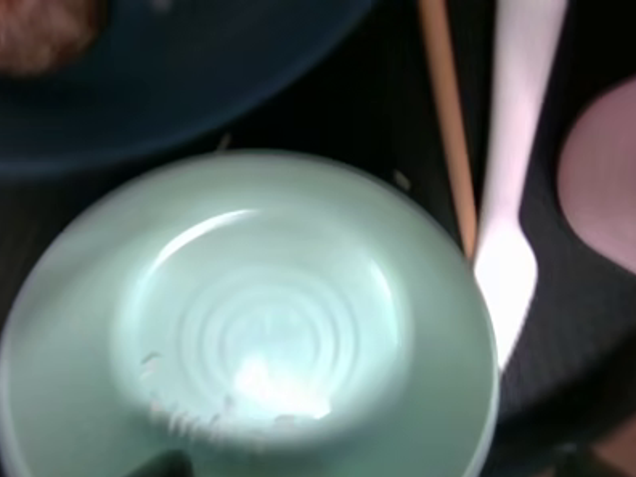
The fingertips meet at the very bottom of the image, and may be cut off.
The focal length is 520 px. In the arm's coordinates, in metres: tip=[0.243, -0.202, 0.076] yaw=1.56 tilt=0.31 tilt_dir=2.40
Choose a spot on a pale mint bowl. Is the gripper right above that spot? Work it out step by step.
Pale mint bowl: at (251, 344)
Spot straight below the gripper: (322, 343)
Gap right in the image: about -0.022 m
Gap up in the image: about 0.001 m
Image right, in the arm's axes = (cos(yaw), sin(yaw)) = (cos(1.56), sin(1.56)) = (0.011, 1.000)
Image up, in the arm's axes = (-sin(yaw), cos(yaw)) = (-1.000, 0.011)
Move = gap right * image right + gap up * image up = -0.022 * (0.011, 1.000) + 0.001 * (-1.000, 0.011) = (-0.001, -0.022) m
Goal = tip + move = (0.243, -0.202) + (-0.001, -0.022) = (0.242, -0.224) m
Distance to move = sqrt((-0.001)^2 + (-0.022)^2) = 0.022 m
Lined up (within 0.02 m)? 0.022 >= 0.02, so no
